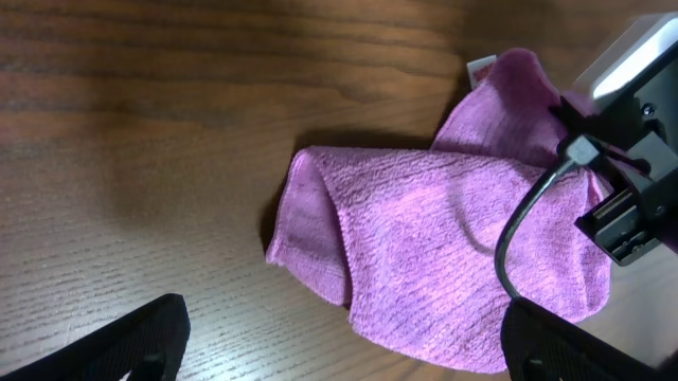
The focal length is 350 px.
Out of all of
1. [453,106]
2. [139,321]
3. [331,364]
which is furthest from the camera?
[453,106]

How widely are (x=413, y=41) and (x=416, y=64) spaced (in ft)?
0.05

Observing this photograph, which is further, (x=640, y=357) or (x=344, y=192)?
(x=640, y=357)

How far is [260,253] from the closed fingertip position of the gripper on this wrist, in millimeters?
102

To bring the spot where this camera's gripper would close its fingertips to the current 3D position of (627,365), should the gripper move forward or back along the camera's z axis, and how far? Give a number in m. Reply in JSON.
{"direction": "back", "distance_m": 0.036}

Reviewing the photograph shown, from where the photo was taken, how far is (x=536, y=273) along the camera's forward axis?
24.3 cm

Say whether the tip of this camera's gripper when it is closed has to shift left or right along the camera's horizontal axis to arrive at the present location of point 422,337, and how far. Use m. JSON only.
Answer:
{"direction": "right", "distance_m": 0.048}

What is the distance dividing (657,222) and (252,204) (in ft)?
0.68

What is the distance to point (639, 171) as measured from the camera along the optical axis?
6.27 inches

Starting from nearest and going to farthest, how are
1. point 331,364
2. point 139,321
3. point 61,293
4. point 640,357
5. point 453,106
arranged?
point 139,321, point 61,293, point 331,364, point 453,106, point 640,357

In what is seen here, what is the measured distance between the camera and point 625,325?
1.265ft

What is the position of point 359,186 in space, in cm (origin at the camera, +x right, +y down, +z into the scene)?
(0.9, -0.2, 17.5)

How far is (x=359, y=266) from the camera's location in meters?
0.18

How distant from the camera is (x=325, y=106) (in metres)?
0.20

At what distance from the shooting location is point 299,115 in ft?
0.63

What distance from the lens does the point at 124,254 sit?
15.9cm

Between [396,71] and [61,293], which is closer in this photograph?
[61,293]

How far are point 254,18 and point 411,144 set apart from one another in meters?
0.12

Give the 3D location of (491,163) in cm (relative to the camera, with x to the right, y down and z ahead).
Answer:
(9.2, -1.7, 21.0)

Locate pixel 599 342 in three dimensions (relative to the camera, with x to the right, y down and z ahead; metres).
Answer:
(0.051, 0.030, 0.068)

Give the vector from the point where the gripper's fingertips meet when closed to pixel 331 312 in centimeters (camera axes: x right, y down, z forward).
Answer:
(-0.5, 4.1, 11.6)

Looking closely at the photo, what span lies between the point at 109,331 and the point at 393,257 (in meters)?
0.14

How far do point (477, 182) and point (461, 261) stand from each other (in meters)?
0.05

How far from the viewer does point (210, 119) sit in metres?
0.17

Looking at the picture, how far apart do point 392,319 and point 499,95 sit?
16.3 centimetres

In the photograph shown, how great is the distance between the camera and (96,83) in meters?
0.15

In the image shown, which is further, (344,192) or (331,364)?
(331,364)
